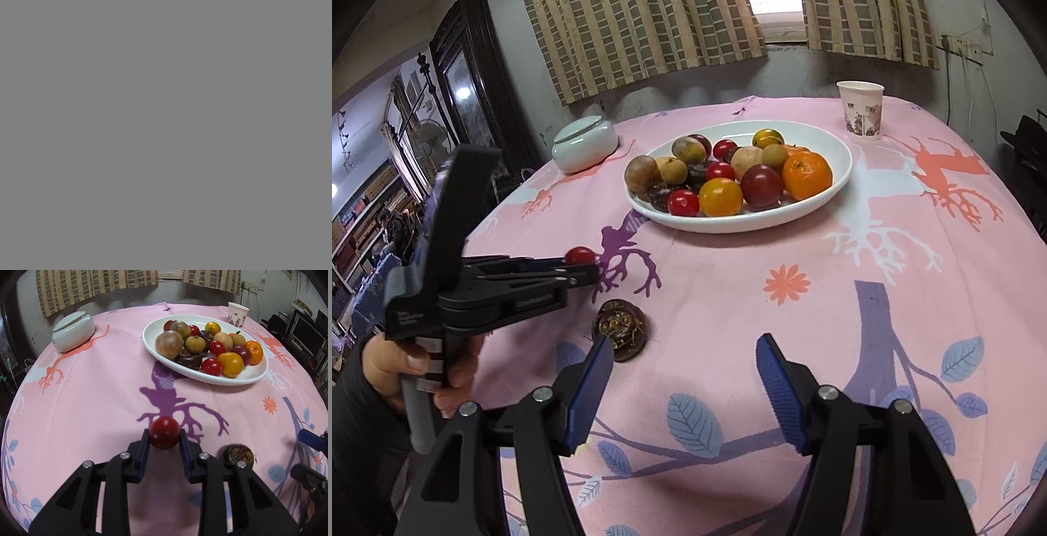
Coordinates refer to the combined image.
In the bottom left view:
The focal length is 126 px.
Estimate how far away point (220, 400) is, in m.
0.160
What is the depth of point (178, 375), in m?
0.186
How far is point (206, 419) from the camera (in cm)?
14.5
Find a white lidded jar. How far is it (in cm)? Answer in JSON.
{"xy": [72, 331], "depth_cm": 21.8}
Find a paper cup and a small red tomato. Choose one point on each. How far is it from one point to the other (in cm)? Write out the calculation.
Paper cup: pixel (237, 314), depth ≈ 26.8 cm
Small red tomato: pixel (164, 432), depth ≈ 10.4 cm
Offset across the image ≈ 36.5 cm
Depth offset = 26.8 − 10.4 = 16.4 cm
Distance = √(offset across the image² + depth offset²) = √(36.5² + 16.4²) = 40.0 cm
